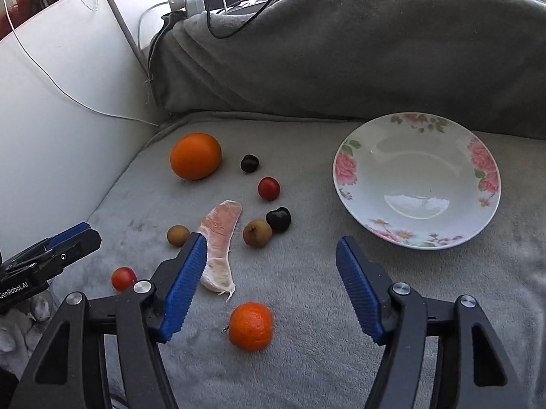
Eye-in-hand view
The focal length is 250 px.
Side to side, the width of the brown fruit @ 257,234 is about 2.8 cm.
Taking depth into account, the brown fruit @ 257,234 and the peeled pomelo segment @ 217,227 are 5.4 cm apart.
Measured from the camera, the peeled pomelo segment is 25.8 cm away.
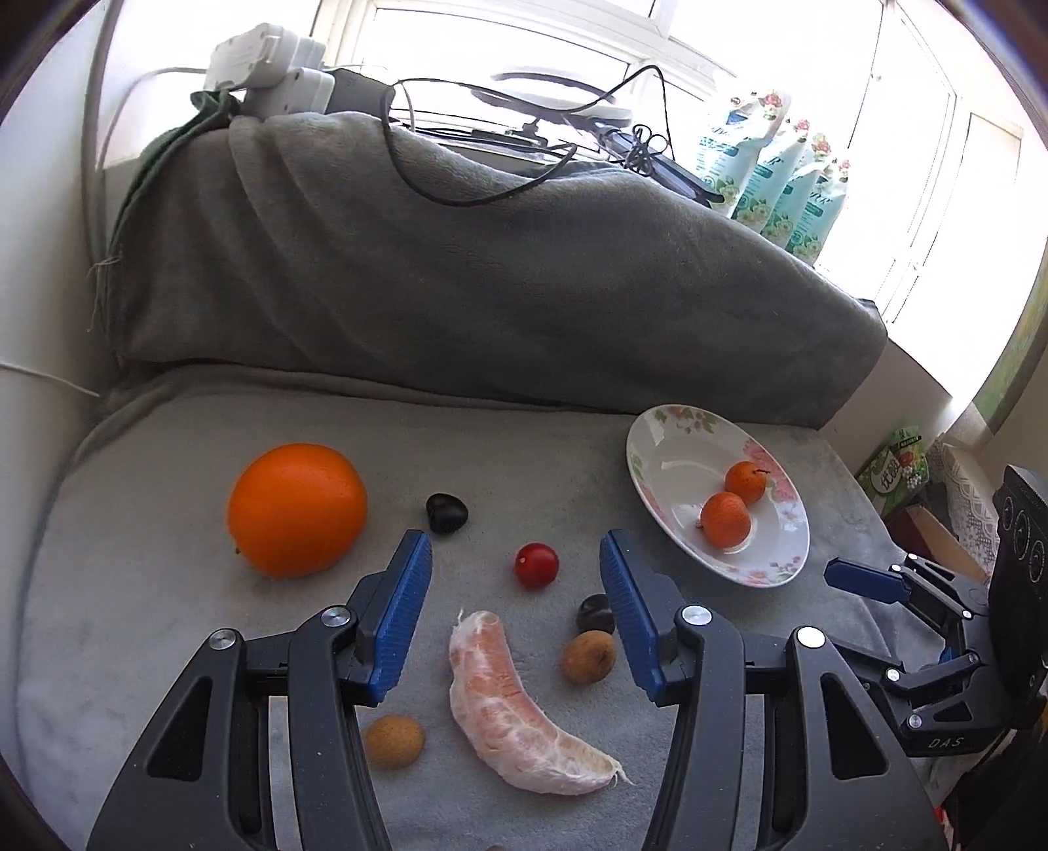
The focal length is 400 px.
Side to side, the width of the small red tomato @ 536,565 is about 2.4 cm.
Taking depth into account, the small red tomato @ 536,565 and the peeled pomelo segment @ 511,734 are 9.3 cm apart.
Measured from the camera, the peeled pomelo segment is 13.3 cm away.
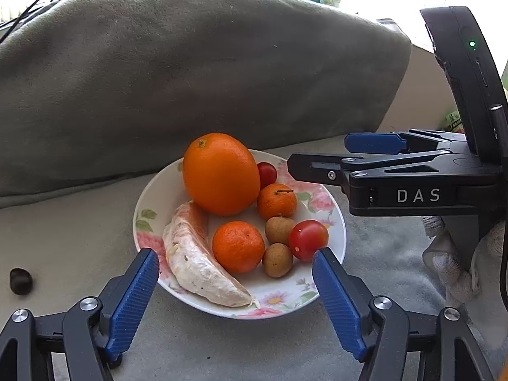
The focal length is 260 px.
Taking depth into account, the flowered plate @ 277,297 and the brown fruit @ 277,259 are 3.1 cm apart.
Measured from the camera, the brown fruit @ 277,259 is 18.9 cm away.
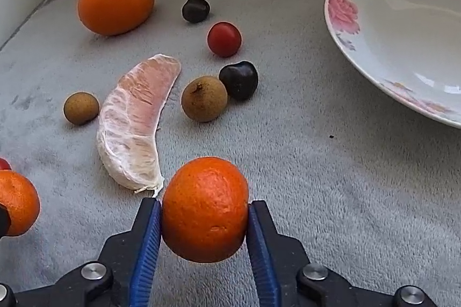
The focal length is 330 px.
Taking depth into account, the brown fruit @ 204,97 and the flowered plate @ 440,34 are 17.8 cm apart.
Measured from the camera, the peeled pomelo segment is 21.2 cm away.
